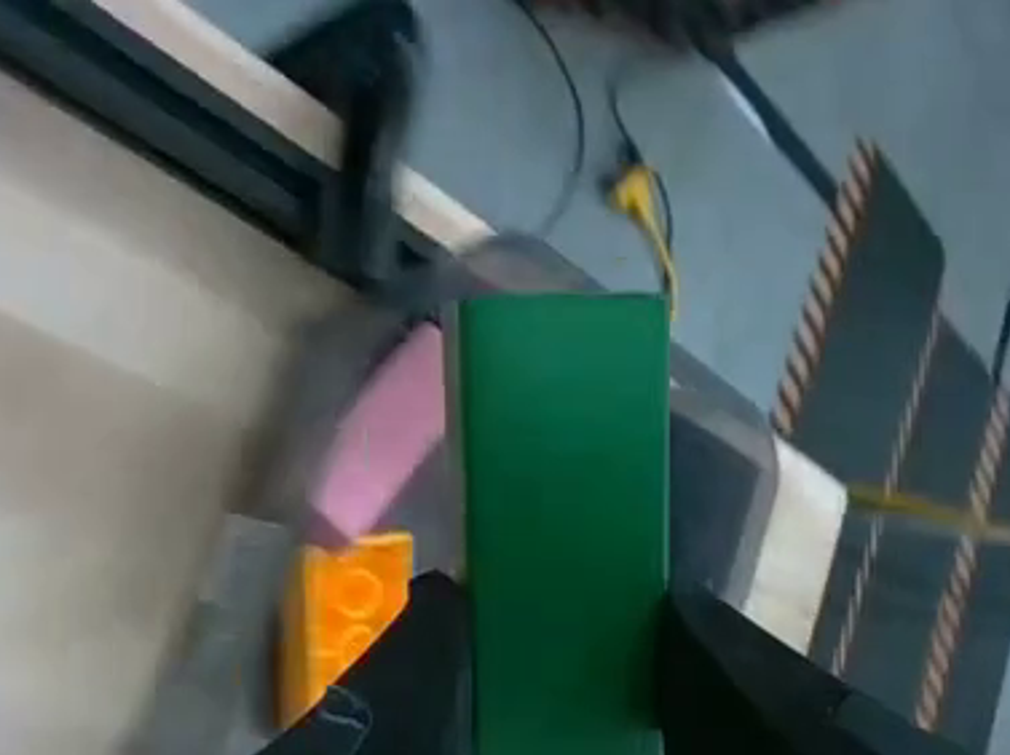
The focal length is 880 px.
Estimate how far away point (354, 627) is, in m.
0.247
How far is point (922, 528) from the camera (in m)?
2.235
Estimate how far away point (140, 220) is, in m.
0.228
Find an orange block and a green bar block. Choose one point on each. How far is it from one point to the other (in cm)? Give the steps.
Orange block: pixel (346, 601), depth: about 24.4 cm
Green bar block: pixel (561, 352), depth: about 9.5 cm
Difference across the image: about 6.8 cm
Depth difference = 24.4 - 9.5 = 14.9 cm
Straight-line distance = sqrt(difference across the image^2 + depth difference^2) = sqrt(6.8^2 + 14.9^2) = 16.4 cm
